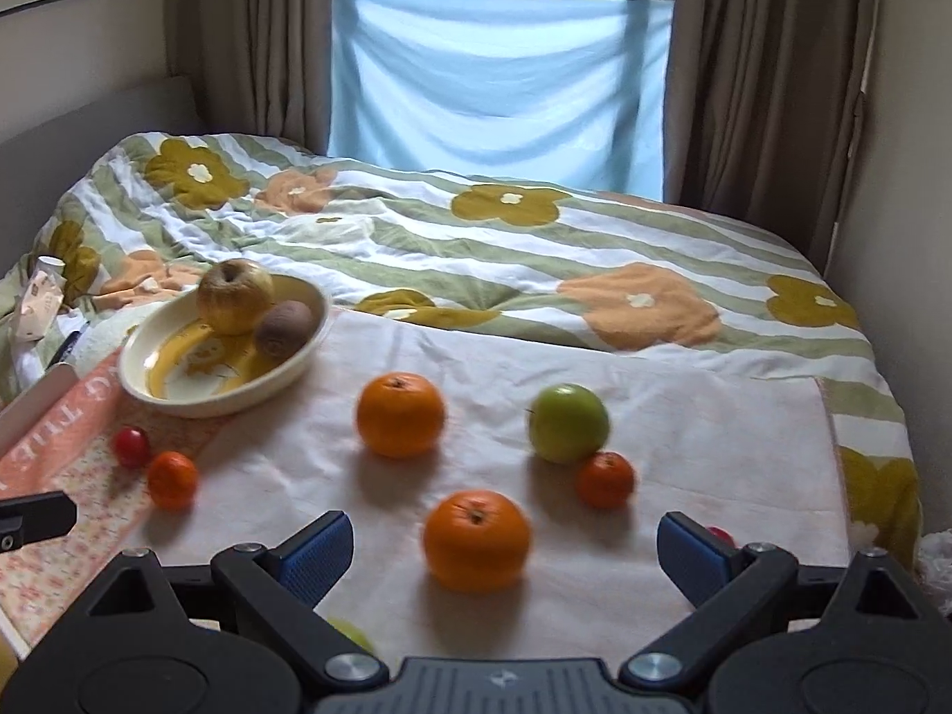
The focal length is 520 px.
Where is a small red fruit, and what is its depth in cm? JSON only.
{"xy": [604, 480], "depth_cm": 30.2}
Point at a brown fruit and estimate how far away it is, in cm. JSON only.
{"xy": [285, 327], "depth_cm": 38.8}
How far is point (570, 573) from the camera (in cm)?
27.7
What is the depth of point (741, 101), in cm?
113.1
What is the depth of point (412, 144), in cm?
157.7
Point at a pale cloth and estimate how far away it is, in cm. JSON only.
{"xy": [739, 455], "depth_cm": 34.8}
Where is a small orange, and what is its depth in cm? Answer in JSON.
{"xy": [400, 408], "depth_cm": 31.6}
